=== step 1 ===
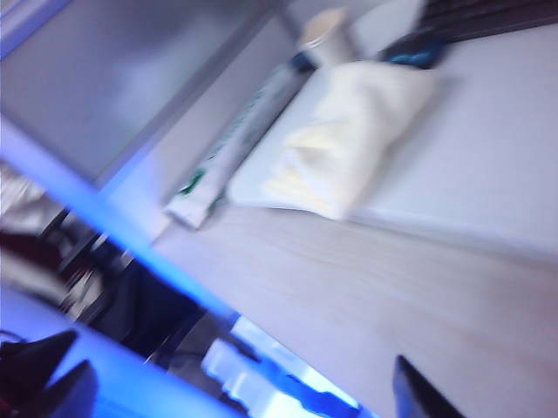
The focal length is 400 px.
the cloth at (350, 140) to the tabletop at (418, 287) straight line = 16.5 cm.
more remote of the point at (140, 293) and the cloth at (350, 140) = The point at (140, 293).
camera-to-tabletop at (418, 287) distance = 37.5 cm.
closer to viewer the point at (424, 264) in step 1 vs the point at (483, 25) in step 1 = The point at (424, 264) in step 1.
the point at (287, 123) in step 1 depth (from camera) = 65.5 cm.
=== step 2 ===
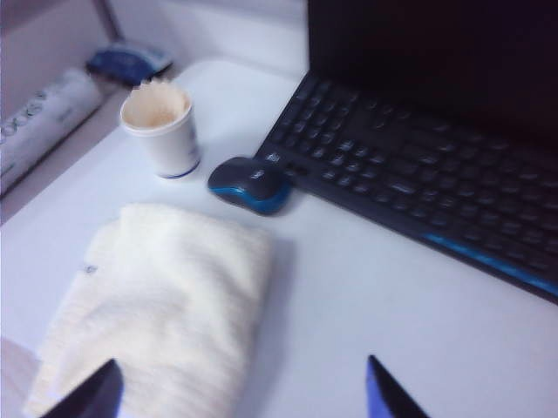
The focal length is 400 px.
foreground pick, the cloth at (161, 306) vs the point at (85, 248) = The cloth at (161, 306).
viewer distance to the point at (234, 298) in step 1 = 53.7 cm.
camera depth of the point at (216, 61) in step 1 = 82.6 cm.
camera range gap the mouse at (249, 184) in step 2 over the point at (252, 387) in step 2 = 8.5 cm.
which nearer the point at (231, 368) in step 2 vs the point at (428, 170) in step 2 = The point at (231, 368) in step 2.
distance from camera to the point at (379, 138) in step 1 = 39.8 cm.
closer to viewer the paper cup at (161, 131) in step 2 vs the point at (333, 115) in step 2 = The paper cup at (161, 131) in step 2.
